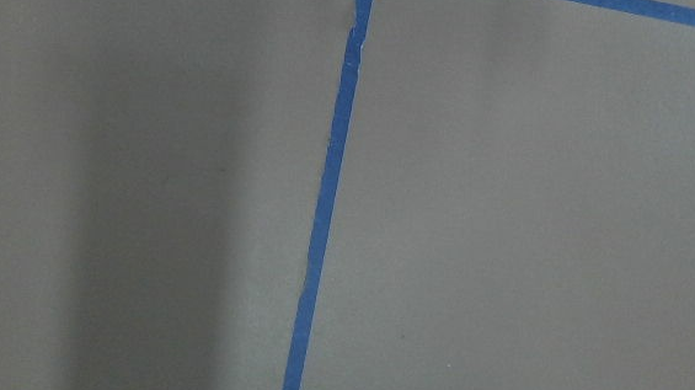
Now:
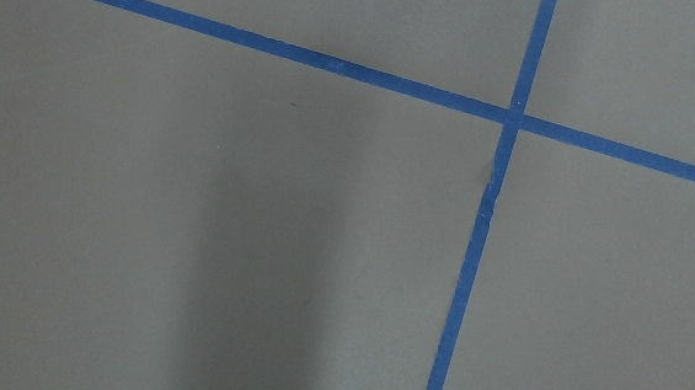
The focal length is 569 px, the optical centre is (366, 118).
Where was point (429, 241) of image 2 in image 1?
[294, 99]
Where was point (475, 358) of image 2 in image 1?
[356, 217]
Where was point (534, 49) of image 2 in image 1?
out of view
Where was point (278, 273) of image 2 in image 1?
[129, 153]
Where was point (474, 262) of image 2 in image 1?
[345, 116]
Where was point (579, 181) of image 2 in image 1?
[451, 15]
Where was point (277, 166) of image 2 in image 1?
[110, 34]
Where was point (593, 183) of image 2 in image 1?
[466, 16]
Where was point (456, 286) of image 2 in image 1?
[329, 143]
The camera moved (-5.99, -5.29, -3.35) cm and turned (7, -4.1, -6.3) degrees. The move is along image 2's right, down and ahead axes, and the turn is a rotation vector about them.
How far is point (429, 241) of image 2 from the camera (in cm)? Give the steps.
Match in image 1: (294, 99)
Lens distortion: small
Without the rotation = (294, 99) rotated by (-7, 4.1, 6.3) degrees = (334, 163)
Parallax in x = 334 - 429 = -95 px
Pixels from centre = 334 - 366 = -32 px
Depth = (focal length · move right - pixels from centre · move ahead) / parallax = (569 · (-5.99) - (-32) · (-3.35)) / (-95) = (-3408.31 - 107.2) / (-95) = -3515.51 / (-95) = 37.0 cm
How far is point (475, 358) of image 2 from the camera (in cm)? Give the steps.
Match in image 1: (356, 217)
Lens distortion: small
Without the rotation = (356, 217) rotated by (-7, 4.1, 6.3) degrees = (382, 291)
Parallax in x = 382 - 475 = -93 px
Pixels from centre = 382 - 366 = 16 px
Depth = (focal length · move right - pixels from centre · move ahead) / parallax = (569 · (-5.99) - 16 · (-3.35)) / (-93) = (-3408.31 - (-53.6)) / (-93) = -3354.71 / (-93) = 36.1 cm
